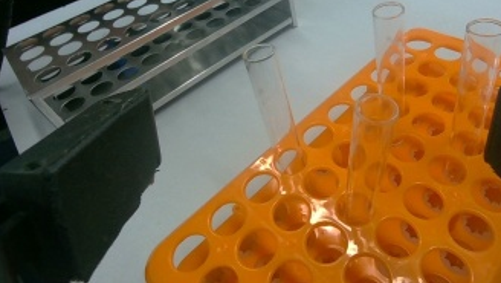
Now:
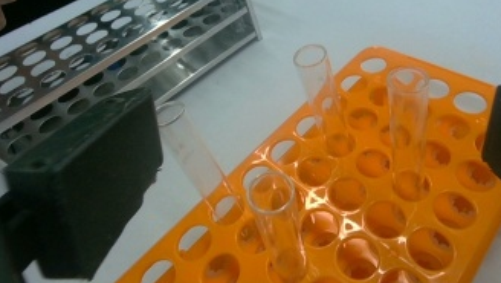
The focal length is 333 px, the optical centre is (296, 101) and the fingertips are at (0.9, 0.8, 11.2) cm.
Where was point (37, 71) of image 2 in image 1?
[64, 51]
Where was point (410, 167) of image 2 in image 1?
[467, 128]
